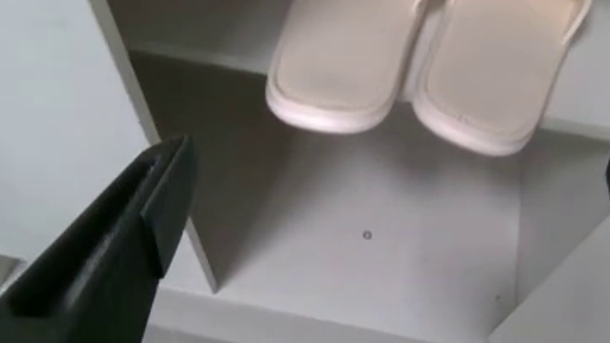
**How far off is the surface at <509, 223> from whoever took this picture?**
18.1 inches

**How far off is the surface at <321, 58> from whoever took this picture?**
11.6 inches

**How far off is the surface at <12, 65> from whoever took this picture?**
9.9 inches

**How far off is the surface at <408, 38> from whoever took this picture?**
11.7 inches

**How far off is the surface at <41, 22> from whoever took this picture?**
8.6 inches

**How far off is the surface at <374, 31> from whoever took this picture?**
11.8 inches

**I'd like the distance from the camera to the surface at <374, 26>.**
11.9 inches

